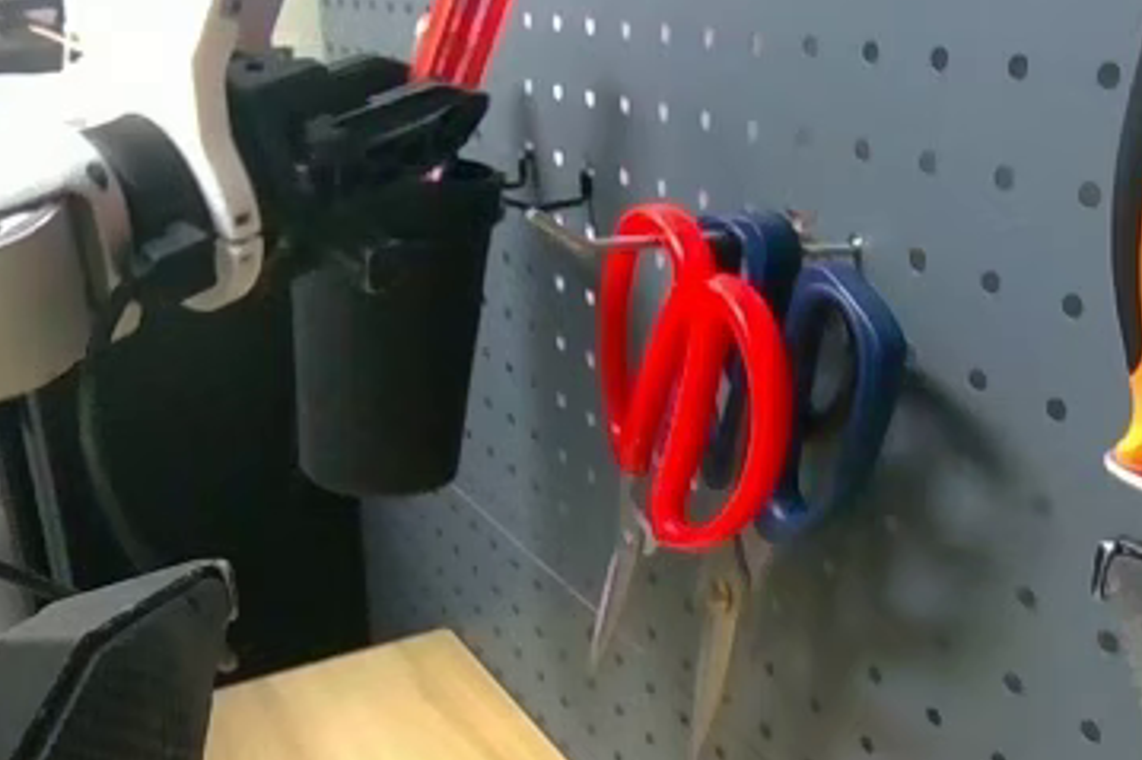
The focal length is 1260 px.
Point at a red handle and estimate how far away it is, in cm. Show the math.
Pixel: (714, 313)
Edges: (669, 208), (720, 541)
Size in pixels = √((720 - 669)² + (541 - 208)²) = 337 px
True size ≈ 9.1 cm
Depth = focal length · true size / size in pixels = 1260 · 9.1 / 337 = 34.0 cm
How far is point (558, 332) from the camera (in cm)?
50.1
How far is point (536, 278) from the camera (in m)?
0.507
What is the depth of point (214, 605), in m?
0.103
